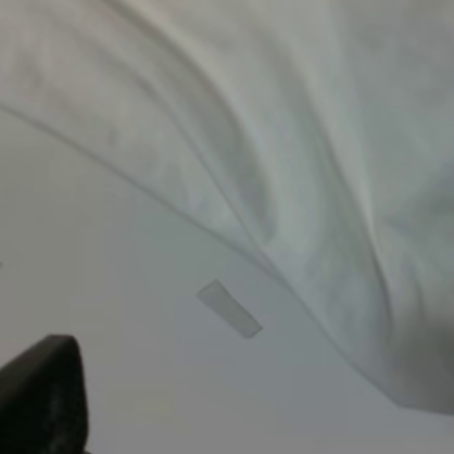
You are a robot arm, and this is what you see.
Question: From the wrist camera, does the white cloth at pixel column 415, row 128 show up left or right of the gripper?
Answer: right

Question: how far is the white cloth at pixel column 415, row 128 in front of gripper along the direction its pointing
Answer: 0.122 m

